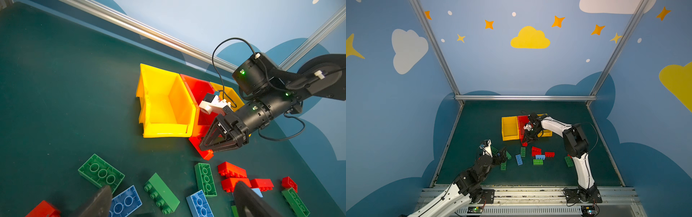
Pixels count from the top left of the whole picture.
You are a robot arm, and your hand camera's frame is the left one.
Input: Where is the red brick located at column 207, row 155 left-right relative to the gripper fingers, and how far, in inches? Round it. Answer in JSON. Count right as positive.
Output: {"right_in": 3}
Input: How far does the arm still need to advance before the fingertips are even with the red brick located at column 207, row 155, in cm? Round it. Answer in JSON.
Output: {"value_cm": 15}
